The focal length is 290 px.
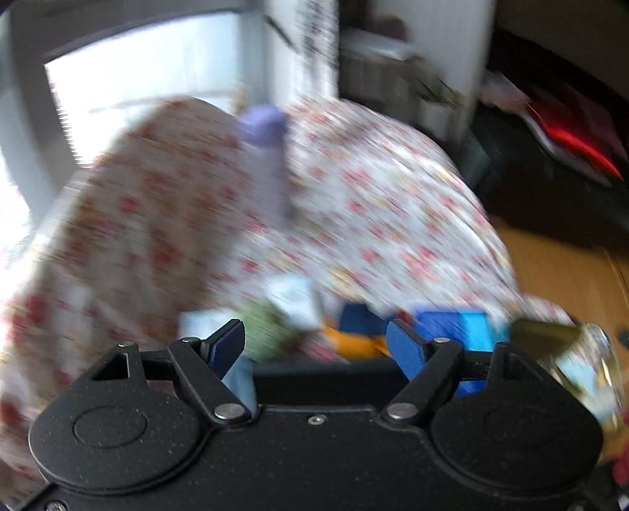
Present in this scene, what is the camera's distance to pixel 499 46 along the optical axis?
4.469 feet

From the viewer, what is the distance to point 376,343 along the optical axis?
0.285 meters

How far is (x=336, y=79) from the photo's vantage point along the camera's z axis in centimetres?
77.9

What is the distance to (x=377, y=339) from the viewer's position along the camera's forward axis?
28.5 centimetres

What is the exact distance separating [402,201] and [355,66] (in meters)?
0.544

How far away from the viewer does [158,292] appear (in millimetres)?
297

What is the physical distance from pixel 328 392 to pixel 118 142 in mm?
355

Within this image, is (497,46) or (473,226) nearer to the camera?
(473,226)

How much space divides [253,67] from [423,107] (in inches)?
30.45

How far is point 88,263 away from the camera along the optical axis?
0.709ft

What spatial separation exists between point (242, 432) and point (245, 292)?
1.095 ft

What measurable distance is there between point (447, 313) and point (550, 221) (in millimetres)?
1073

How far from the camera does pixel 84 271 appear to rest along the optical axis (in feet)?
0.688

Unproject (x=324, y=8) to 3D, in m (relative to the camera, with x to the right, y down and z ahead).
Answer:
(0.022, -0.760, 0.655)

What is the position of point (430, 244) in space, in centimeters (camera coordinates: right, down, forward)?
(17.7, -1.9, 43.8)

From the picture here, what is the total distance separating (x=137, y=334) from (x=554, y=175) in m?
1.247

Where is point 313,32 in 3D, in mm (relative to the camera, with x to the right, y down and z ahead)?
(-14, -720, 741)

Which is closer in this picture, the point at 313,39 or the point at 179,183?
the point at 179,183

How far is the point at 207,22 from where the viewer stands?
92.0 centimetres

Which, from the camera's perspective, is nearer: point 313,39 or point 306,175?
point 306,175

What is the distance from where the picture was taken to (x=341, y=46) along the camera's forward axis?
2.407 ft

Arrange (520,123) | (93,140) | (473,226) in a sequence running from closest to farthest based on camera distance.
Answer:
(473,226), (520,123), (93,140)

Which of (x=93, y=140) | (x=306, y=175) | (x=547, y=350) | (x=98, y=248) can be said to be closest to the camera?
(x=98, y=248)
